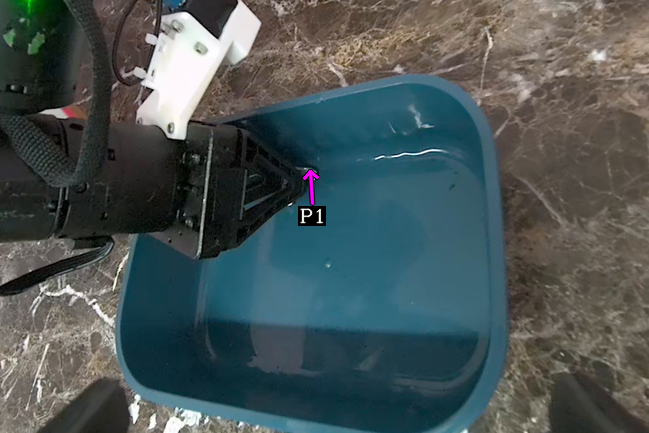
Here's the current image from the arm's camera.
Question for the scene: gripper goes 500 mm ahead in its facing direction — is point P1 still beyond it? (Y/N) N.
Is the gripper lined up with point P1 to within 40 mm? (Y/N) N.
